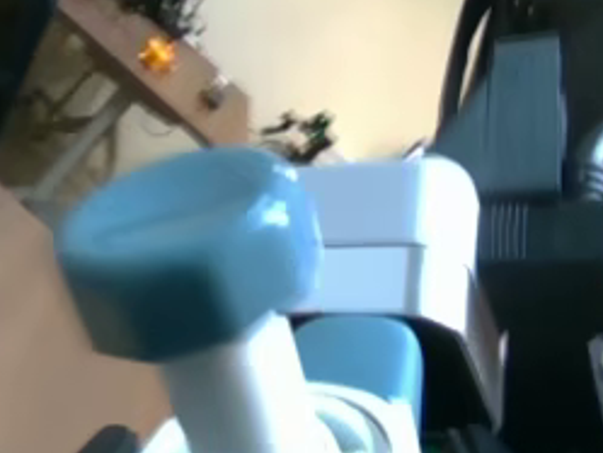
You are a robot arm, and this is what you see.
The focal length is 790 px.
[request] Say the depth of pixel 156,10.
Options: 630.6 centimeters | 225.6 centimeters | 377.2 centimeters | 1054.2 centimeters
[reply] 225.6 centimeters
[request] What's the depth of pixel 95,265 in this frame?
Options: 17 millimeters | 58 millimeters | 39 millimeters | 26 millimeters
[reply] 58 millimeters
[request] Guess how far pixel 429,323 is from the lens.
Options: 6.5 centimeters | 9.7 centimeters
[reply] 9.7 centimeters
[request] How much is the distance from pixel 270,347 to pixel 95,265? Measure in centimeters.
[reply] 1.5 centimeters
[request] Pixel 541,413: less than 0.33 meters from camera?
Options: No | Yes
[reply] Yes
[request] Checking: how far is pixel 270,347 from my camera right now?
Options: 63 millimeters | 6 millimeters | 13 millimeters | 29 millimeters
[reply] 63 millimeters
